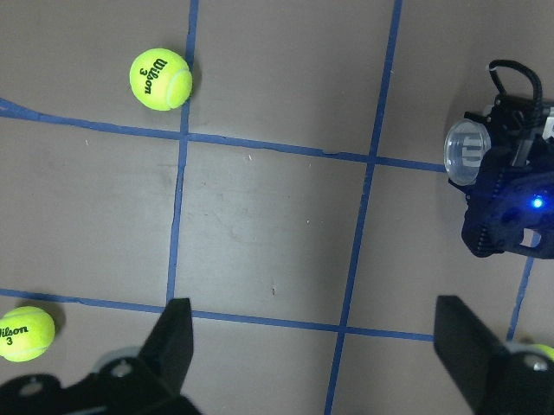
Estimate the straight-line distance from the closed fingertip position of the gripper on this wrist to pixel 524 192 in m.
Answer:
0.266

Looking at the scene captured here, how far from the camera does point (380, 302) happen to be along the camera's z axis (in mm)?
554

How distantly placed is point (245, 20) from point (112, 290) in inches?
15.08

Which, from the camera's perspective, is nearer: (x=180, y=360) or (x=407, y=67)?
(x=180, y=360)

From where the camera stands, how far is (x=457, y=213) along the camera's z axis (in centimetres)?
53.3

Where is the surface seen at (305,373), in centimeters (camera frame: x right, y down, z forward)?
(3.1, 23.6, 57.2)

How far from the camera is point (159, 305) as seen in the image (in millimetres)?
545

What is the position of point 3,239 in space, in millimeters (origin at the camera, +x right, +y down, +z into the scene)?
(-361, 44, 519)

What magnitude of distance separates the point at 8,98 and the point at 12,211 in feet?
0.460

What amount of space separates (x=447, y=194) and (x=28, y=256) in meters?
0.551

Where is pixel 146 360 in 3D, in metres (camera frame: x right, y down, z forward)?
(-0.037, 0.042, 0.108)

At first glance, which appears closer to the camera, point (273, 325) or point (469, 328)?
point (469, 328)

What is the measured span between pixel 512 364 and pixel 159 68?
1.381 feet

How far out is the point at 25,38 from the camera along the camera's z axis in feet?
1.552

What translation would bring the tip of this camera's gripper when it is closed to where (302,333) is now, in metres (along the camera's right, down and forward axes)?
(0.014, 0.138, 0.401)

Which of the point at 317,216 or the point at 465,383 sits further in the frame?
the point at 317,216

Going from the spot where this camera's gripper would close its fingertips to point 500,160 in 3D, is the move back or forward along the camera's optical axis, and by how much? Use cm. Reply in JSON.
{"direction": "forward", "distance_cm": 21.1}

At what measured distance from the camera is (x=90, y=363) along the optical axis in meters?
0.558

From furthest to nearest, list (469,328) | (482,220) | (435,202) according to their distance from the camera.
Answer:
(435,202), (482,220), (469,328)

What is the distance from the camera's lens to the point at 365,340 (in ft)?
1.854

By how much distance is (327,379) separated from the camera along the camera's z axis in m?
0.575

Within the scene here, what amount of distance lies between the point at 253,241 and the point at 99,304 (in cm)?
22.4

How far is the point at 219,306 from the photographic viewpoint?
21.56 inches

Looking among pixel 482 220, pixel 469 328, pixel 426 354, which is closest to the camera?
pixel 469 328

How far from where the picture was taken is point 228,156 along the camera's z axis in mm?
509

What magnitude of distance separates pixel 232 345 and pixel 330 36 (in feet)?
1.387

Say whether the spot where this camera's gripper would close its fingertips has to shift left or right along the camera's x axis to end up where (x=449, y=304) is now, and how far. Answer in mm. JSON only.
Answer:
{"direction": "right", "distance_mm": 43}
